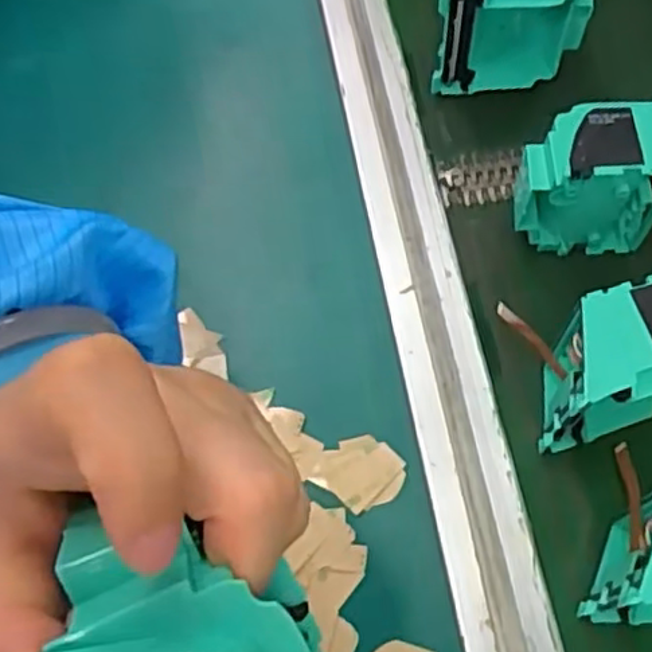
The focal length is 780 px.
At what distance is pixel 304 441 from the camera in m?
0.34

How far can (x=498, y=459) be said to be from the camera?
33.5 cm

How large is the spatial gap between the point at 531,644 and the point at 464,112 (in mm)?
262

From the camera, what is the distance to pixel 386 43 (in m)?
0.43

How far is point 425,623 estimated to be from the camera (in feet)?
1.02

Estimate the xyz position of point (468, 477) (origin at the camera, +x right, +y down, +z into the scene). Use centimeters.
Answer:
(6.2, 6.5, 33.4)

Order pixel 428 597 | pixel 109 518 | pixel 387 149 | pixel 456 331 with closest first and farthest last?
pixel 109 518 → pixel 428 597 → pixel 456 331 → pixel 387 149

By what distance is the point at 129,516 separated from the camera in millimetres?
143

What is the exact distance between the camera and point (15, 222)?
0.928ft

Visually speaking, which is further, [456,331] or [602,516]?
[456,331]

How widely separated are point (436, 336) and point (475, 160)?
10.1 centimetres

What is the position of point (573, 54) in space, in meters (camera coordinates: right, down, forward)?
(0.135, -0.149, 0.405)

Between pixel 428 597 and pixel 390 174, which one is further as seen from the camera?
pixel 390 174

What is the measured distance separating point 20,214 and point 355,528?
0.574ft

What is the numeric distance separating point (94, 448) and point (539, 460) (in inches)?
9.37

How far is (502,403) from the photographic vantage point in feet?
1.13

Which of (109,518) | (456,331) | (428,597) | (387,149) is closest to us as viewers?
(109,518)

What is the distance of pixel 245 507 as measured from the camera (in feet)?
0.53

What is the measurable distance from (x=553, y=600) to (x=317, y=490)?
0.344 feet

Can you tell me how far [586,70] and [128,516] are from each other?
0.36 meters

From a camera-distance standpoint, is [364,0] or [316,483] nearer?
[316,483]

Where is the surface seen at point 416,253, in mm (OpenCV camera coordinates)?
(44, -35, 373)

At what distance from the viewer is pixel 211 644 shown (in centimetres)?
15.5
